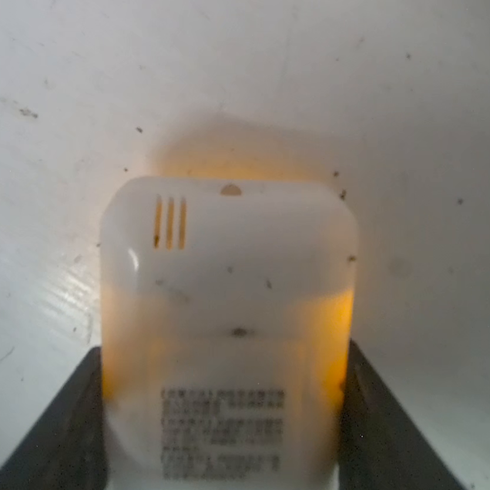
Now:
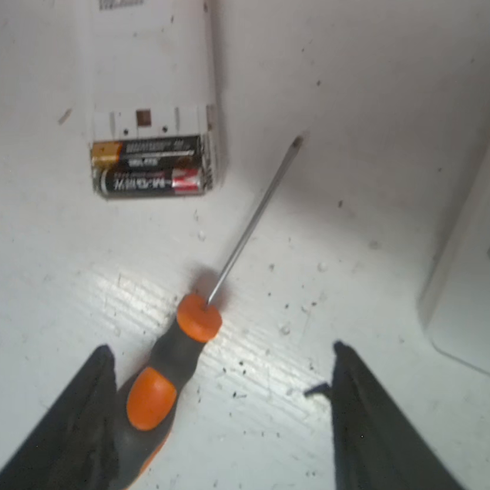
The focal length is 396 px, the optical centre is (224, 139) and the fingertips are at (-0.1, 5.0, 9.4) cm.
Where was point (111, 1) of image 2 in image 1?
[188, 469]
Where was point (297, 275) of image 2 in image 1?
out of view
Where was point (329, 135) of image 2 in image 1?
out of view
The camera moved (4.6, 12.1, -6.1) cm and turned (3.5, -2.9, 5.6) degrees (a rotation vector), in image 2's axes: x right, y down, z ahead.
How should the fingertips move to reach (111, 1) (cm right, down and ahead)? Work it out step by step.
Same point in image 1: (188, 469)
Lens distortion: small
With the camera's turn undone = (188, 469) rotated by (-3.5, 2.9, -5.6) degrees = (242, 513)
Shift in y = 513 − 1 = 512 px
Pixels from centre = 513 − 139 = 374 px
Depth = (focal length × move down − pixels from centre × move ahead) / shift = (396 × 12.1 − 374 × (-6.1)) / 512 = (4791.6 − (-2281.4)) / 512 = 7073 / 512 = 13.8 cm
Right of the camera ≈ -3.9 cm
Down from the camera ≈ -4.5 cm
From the fingertips = (right, down, depth) − fingertips = (-3.9, -4.5, 13.8) − (-0.1, 5.0, 9.4) = (-3.8, -9.5, 4.4) cm
Between the fingers? no
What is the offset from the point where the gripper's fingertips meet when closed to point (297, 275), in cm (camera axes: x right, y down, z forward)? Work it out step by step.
Same point in image 1: out of view, so can't triangulate
Estimated depth ≈ 15.8 cm
Right of the camera ≈ 2.9 cm
Down from the camera ≈ 5.1 cm
From the fingertips = (right, down, depth) − fingertips = (2.9, 5.1, 15.8) − (-0.1, 5.0, 9.4) = (3.0, 0.1, 6.4) cm
Between the fingers? no
